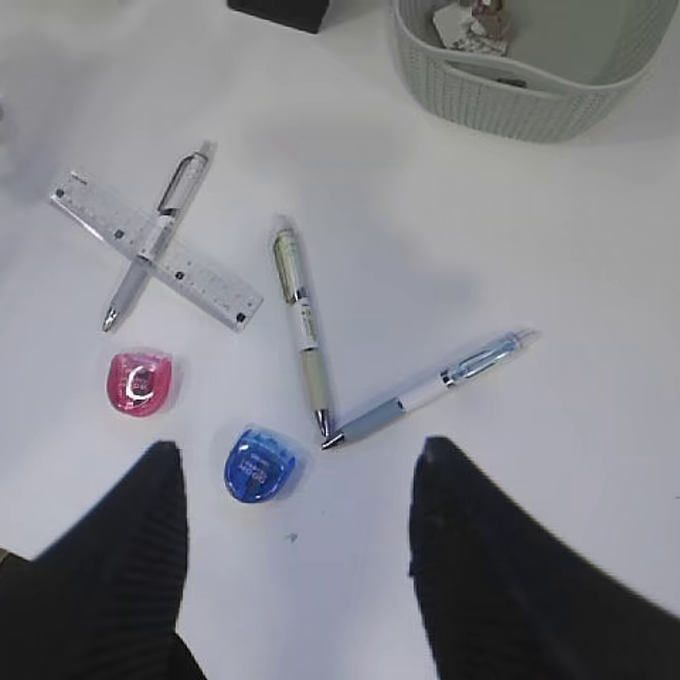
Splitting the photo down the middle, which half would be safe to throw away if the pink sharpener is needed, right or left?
Right.
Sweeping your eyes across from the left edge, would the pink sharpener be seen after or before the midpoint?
Before.
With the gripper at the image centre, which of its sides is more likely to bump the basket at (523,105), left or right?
Right.
